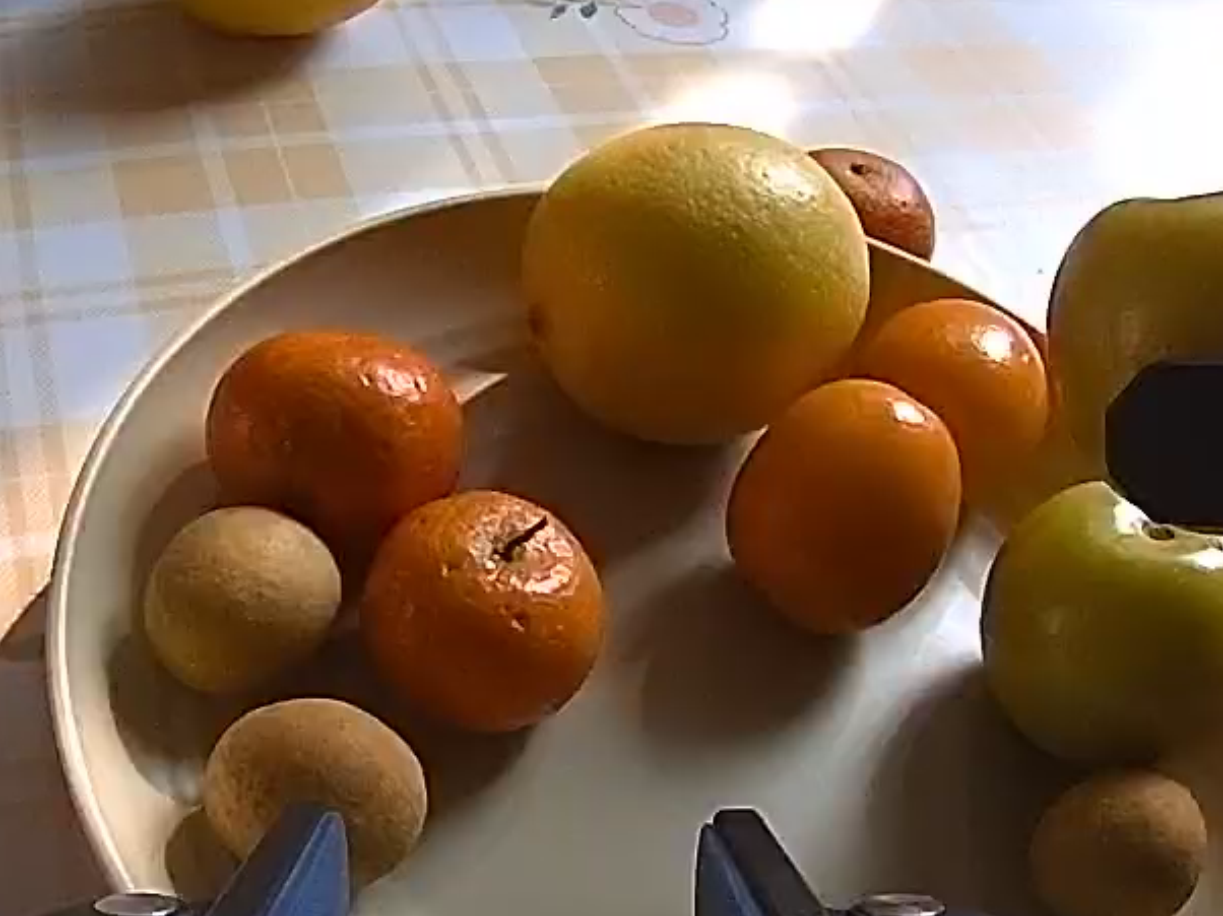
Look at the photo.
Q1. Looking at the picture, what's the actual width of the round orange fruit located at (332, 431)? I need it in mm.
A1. around 39 millimeters

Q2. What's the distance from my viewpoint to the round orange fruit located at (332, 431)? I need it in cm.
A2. around 22.2 centimeters

